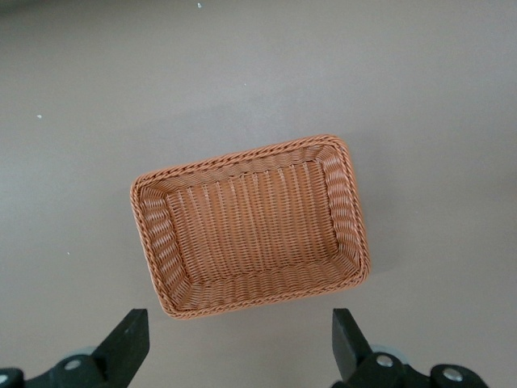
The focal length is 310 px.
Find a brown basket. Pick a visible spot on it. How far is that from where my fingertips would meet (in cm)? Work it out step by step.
Where the fingertips would meet: pixel (241, 315), depth ≈ 16.4 cm
Brown basket: pixel (242, 158), depth ≈ 47.2 cm
Ahead = object depth - fingertip depth = 47.2 - 16.4 = 30.8 cm
Right of the fingertips ≈ -1.7 cm
Down from the fingertips ≈ -12.2 cm
Distance = √(ahead² + right² + down²) = √(30.8² + (-1.7)² + (-12.2)²) = 33.2 cm
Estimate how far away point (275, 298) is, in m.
0.492
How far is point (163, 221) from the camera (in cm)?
53.2
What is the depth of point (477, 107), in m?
0.513
